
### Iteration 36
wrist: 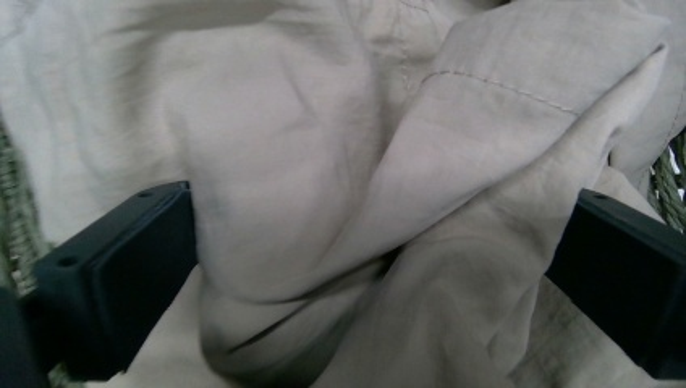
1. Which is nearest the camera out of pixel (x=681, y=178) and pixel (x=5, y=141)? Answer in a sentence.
It looks like pixel (x=681, y=178) is nearer.
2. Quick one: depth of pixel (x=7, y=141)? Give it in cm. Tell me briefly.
Somewhere near 15.1 centimeters.
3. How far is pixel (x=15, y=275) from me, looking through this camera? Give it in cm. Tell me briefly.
Roughly 14.6 centimeters.
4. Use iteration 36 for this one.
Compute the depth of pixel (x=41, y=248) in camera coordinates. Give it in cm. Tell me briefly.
15.1 centimeters.
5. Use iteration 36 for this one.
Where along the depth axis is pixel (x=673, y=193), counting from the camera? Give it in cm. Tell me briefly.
About 11.8 centimeters from the camera.

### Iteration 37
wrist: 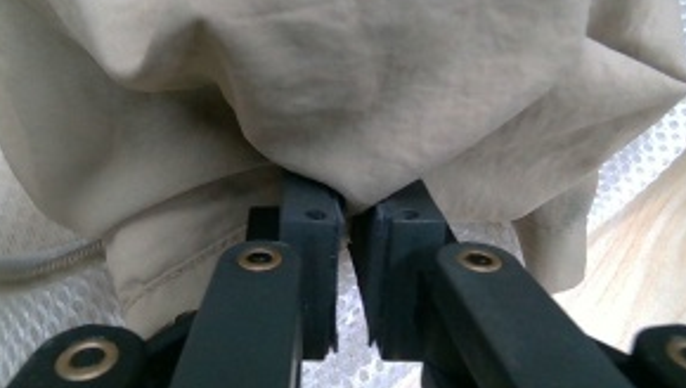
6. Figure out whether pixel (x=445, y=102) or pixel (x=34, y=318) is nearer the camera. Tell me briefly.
Closer: pixel (x=445, y=102)
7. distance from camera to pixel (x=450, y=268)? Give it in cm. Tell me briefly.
About 7.1 centimeters.
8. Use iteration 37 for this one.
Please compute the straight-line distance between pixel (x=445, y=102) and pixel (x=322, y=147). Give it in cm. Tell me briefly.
Roughly 2.2 centimeters.
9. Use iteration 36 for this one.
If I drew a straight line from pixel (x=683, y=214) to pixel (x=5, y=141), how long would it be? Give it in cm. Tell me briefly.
Estimated: 26.3 centimeters.
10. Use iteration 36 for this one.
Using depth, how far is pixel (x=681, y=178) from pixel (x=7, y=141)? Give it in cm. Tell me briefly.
Close to 26.3 centimeters.
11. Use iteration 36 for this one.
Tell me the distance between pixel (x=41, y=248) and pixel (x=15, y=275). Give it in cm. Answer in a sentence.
It comes to 1.3 centimeters.
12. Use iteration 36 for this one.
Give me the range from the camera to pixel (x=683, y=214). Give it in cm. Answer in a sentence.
It's about 11.6 centimeters away.
